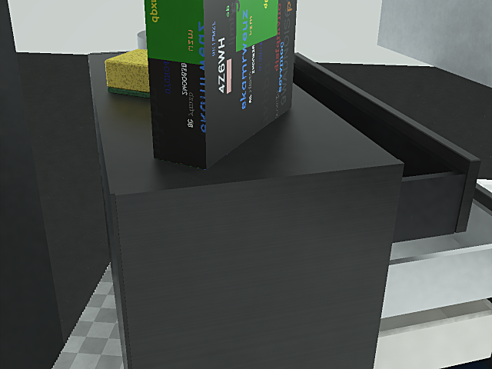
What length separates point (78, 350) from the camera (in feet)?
2.615

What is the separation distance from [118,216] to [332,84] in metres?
0.456

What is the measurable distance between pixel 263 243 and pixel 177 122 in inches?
4.91

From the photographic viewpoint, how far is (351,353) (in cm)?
56.0

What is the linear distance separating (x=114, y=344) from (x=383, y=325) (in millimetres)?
384

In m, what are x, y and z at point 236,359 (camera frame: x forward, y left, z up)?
(0.519, 0.009, -0.164)

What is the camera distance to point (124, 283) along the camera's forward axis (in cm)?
45.0

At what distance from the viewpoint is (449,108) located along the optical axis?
4032mm

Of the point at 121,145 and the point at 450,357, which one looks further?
the point at 450,357

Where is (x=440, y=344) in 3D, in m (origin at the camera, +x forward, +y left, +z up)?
(0.618, -0.216, -0.178)

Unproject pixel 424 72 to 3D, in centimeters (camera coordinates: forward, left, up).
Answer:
(498.7, -160.8, 100.6)

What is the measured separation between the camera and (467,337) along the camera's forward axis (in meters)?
0.626

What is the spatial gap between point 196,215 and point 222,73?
117mm

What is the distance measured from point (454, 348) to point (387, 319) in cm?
9.9

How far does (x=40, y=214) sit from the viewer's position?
149.8 cm

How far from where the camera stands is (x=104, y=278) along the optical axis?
956 millimetres

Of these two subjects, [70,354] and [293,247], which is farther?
[70,354]

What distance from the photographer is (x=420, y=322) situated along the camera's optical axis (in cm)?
70.4

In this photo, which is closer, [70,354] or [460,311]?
[460,311]

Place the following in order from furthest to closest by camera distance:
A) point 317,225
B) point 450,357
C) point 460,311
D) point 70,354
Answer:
point 70,354 > point 460,311 > point 450,357 > point 317,225

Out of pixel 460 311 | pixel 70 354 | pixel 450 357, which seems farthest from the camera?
pixel 70 354

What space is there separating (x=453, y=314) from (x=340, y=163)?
1.118 ft

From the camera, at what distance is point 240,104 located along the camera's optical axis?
494 millimetres
